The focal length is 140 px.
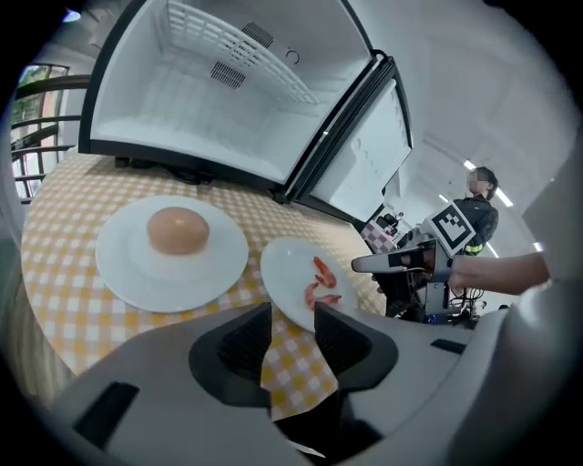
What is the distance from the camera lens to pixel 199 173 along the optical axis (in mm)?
198

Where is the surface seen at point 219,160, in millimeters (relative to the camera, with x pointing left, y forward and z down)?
(130, 209, -130)

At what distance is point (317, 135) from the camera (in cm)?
27.4

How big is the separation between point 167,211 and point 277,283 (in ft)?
0.44

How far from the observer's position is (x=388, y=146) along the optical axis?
359 mm

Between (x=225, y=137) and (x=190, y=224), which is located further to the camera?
(x=225, y=137)

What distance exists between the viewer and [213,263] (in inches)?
4.95

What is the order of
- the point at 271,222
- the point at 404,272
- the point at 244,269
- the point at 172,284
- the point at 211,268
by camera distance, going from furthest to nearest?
the point at 271,222 → the point at 404,272 → the point at 244,269 → the point at 211,268 → the point at 172,284

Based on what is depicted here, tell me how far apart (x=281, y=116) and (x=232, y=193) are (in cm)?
28.3

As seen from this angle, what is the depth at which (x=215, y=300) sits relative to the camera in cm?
10.3

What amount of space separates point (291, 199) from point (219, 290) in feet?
0.89

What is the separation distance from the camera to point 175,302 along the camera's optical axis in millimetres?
81

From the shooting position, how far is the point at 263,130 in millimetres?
373

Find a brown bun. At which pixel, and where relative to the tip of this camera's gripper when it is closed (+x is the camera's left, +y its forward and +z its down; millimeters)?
(178, 231), offset (105, -12, -56)

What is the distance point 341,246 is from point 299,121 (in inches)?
13.47

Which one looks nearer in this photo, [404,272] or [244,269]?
[244,269]

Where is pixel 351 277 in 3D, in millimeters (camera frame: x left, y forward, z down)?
(-118, 258, 87)

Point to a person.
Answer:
(478, 195)

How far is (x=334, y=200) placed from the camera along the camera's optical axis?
0.32 metres
